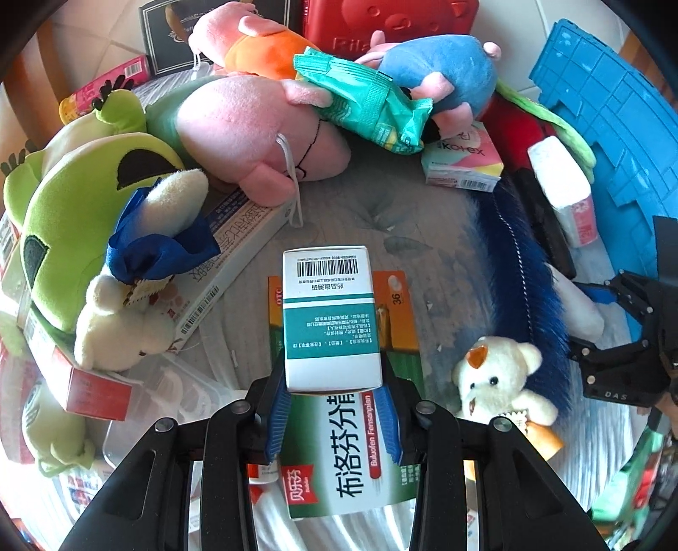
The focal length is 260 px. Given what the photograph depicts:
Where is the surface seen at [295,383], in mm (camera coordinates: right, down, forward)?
(-14, 34, 90)

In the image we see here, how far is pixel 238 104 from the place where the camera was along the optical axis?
10.4 centimetres

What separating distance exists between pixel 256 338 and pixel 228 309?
27mm

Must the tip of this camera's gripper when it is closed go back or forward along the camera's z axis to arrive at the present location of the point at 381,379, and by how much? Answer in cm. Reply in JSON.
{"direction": "back", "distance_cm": 3.8}

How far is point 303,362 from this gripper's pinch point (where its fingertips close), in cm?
4.0

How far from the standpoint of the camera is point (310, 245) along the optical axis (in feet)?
0.602

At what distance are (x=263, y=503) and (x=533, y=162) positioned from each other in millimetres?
388

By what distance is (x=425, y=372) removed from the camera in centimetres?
16.0

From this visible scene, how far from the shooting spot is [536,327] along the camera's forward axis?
0.155 metres

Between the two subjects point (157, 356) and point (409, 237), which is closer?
point (157, 356)

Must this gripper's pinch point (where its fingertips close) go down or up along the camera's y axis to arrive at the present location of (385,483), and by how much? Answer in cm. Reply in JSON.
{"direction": "down", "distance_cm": 7.2}

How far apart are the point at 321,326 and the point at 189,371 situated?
0.100 meters

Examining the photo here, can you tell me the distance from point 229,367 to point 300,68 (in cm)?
18.7

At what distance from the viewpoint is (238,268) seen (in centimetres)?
16.2

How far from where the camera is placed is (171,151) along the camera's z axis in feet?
0.403

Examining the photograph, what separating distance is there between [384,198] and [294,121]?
0.112 meters

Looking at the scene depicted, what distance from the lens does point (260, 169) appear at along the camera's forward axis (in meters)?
0.133

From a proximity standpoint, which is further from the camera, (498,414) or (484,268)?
(484,268)

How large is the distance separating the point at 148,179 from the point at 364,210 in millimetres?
156

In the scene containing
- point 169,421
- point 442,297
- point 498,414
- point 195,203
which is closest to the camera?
point 169,421

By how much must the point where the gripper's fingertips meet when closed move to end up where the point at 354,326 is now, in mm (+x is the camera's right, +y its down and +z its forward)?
(8, -21, -33)

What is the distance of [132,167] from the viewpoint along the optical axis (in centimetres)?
9.6

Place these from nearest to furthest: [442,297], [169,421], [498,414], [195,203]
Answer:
[169,421]
[195,203]
[498,414]
[442,297]

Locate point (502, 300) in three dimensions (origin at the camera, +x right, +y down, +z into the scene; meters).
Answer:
(0.132, 0.008, 0.175)

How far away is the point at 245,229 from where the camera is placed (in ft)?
0.511

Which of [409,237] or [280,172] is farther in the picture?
[409,237]

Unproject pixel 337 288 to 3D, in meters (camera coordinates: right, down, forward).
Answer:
(0.001, -0.001, 0.102)
